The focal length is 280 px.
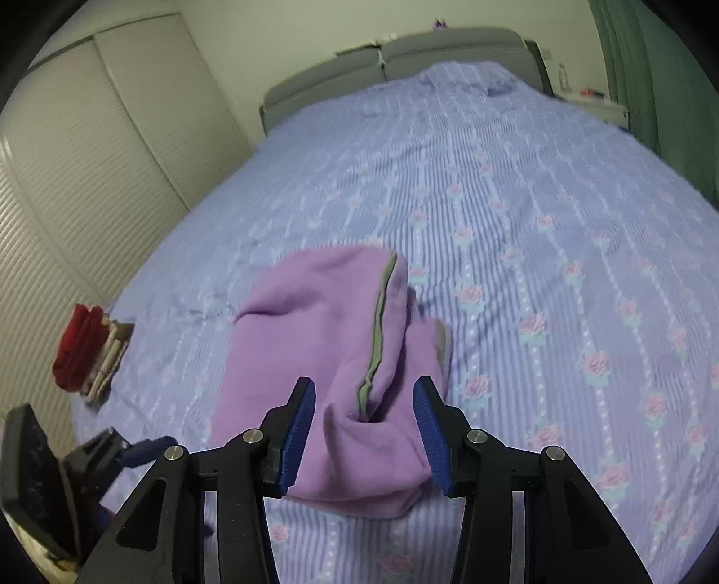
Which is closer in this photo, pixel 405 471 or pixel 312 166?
pixel 405 471

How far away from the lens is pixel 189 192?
61.51 inches

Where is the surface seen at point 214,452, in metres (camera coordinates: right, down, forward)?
(-0.045, 0.043, 0.067)

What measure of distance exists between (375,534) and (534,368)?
162 millimetres

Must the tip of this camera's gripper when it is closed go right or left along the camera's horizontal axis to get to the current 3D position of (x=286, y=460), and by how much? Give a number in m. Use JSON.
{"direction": "left", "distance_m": 0.023}

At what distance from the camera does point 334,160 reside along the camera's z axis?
23.11 inches

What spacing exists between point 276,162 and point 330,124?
410mm

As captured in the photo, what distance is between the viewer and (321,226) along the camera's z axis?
388mm

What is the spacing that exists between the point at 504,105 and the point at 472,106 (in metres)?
0.102

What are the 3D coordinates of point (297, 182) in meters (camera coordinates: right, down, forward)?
(-0.150, -0.293, 0.577)

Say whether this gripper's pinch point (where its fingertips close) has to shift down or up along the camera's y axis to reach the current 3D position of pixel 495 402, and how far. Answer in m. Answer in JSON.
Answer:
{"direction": "down", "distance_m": 0.028}

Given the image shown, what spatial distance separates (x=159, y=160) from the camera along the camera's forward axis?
50.33 inches

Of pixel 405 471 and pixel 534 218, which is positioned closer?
pixel 405 471

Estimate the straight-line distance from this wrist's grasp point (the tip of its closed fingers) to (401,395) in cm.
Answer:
3.4

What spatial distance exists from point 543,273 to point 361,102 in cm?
129.0

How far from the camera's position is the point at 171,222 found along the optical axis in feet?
4.768

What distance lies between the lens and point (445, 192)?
34.0 cm

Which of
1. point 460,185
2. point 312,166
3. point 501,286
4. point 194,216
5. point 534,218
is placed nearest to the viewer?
point 501,286

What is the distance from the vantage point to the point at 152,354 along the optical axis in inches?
14.57

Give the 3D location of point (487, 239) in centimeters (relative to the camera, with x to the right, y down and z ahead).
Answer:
(13.0, -7.4, 26.4)

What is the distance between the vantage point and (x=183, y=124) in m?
1.387

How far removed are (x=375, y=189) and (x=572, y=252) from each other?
0.302 metres

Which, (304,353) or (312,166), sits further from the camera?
(312,166)

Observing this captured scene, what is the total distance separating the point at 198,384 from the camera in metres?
0.283

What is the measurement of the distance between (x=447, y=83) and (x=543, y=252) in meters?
1.061

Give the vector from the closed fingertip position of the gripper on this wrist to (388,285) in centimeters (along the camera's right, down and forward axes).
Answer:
(1.5, -5.2, 4.9)

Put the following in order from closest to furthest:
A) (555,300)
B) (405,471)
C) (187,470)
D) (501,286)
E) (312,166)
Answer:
(187,470) → (405,471) → (555,300) → (501,286) → (312,166)
